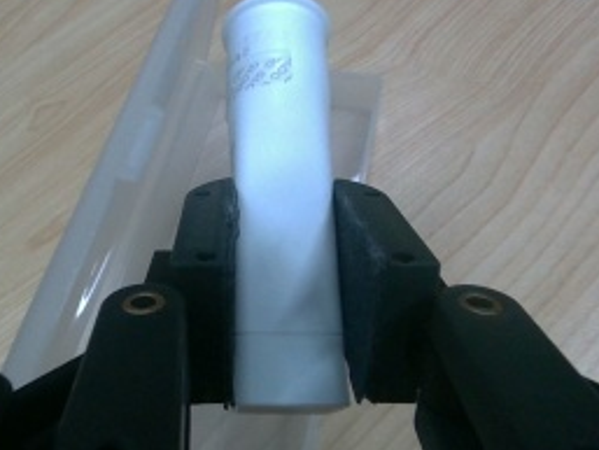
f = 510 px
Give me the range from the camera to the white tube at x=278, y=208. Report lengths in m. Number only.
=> 0.097
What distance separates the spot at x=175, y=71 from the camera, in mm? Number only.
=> 120
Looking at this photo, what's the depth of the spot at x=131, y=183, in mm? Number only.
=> 105
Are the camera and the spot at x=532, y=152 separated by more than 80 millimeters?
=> Yes.
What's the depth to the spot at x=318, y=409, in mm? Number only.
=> 89
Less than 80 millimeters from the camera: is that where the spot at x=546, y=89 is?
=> No.
